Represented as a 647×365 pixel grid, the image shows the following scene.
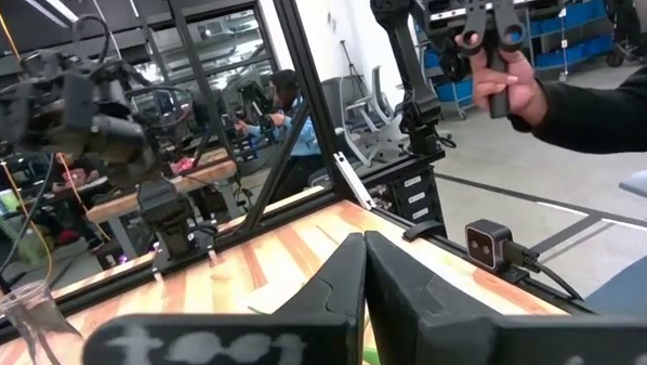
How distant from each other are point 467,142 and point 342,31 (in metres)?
2.003

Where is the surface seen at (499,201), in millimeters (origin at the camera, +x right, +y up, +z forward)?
(1228, -136, 2397)

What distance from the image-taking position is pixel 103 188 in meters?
3.529

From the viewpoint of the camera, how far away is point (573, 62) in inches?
200.14

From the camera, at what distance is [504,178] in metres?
2.735

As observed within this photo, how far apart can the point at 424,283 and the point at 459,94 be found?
204.92 inches

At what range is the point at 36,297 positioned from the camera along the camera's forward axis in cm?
39.8

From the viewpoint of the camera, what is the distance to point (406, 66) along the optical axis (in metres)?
0.811

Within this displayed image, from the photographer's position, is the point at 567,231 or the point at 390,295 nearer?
the point at 390,295

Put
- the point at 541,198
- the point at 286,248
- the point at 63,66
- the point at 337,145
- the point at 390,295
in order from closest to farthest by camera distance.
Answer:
1. the point at 390,295
2. the point at 63,66
3. the point at 286,248
4. the point at 337,145
5. the point at 541,198

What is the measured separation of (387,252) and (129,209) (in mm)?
1966

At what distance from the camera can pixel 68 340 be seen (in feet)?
1.383

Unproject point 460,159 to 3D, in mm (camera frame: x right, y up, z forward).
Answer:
(1371, 227, 3462)

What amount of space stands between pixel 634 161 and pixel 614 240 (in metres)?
1.073

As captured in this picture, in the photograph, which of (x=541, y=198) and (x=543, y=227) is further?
(x=541, y=198)

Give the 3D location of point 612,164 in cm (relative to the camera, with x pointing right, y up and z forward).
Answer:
(204.9, 13.0, 239.0)

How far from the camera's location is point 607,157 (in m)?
2.527

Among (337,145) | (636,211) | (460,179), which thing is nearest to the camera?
(337,145)

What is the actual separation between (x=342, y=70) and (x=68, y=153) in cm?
420.5

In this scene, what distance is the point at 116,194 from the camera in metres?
1.981

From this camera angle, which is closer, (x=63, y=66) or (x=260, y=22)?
(x=63, y=66)

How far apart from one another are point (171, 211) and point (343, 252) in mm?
651

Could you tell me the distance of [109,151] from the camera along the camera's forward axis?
44.3 centimetres
